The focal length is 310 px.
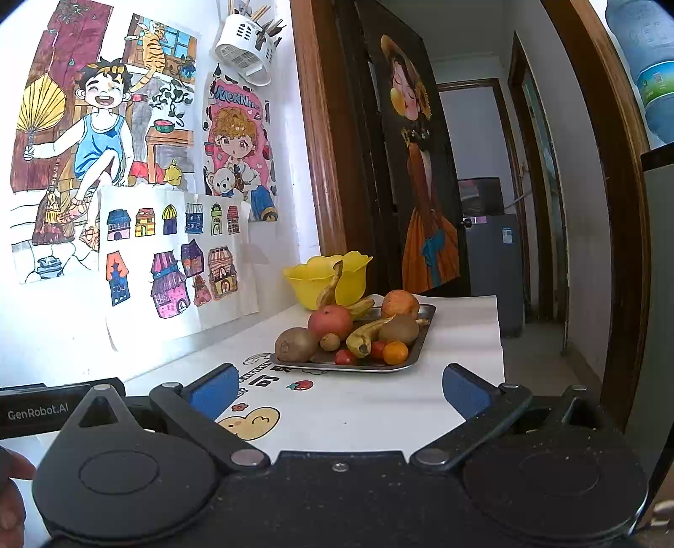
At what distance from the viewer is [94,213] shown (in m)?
0.35

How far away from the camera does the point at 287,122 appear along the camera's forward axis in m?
0.83

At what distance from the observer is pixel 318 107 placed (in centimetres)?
78.6

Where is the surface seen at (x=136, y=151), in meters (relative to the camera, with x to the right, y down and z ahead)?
(-0.343, -0.234, 0.410)

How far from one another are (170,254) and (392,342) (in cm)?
39.3

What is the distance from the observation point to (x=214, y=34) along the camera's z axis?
20.97 inches

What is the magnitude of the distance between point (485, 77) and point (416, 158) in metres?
1.76

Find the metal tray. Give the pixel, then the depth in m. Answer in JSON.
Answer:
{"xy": [415, 352], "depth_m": 0.381}

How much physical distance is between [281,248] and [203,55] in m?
0.54

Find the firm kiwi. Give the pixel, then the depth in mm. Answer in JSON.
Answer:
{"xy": [295, 344], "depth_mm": 402}

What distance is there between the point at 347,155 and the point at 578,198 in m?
1.13

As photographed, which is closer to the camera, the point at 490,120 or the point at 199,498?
the point at 199,498

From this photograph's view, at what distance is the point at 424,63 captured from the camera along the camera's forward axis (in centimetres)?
142.1

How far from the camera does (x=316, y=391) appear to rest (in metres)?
0.34

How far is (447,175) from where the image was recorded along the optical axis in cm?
148.4

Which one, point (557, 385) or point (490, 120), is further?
point (490, 120)

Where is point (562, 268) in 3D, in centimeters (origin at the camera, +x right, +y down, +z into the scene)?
(171.8, -17.1, 199.1)

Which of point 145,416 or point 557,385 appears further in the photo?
point 557,385

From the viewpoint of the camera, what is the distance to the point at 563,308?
6.639ft
